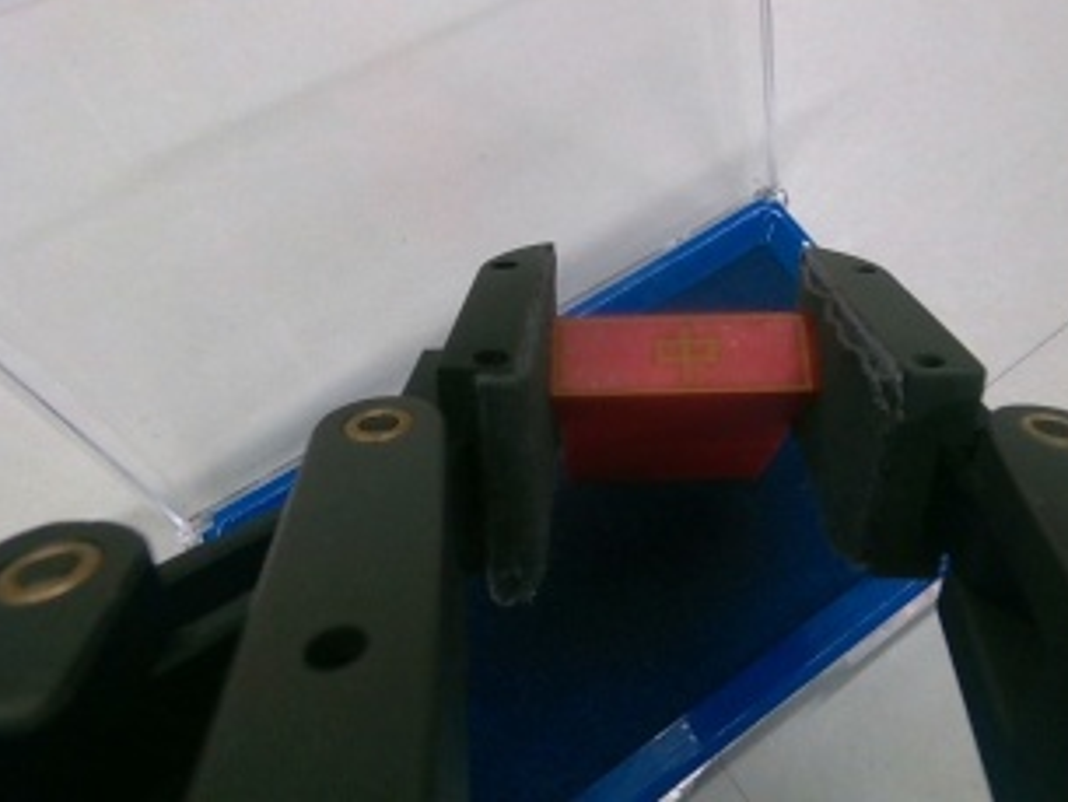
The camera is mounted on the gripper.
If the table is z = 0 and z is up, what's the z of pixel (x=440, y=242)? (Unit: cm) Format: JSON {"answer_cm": 0.0}
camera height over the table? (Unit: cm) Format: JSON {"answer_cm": 15.2}
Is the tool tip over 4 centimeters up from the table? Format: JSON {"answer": true}
